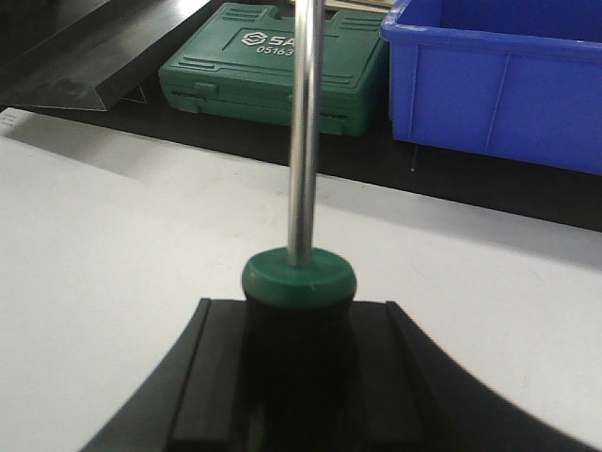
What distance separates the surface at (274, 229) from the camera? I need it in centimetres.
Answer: 63.2 cm
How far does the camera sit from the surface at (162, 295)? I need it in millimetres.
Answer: 571 mm
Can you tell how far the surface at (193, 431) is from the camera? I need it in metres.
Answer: 0.070 m
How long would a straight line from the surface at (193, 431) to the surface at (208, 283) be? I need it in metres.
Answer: 0.519 m
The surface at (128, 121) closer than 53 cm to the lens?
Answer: no
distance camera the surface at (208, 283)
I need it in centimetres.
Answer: 57.7 cm
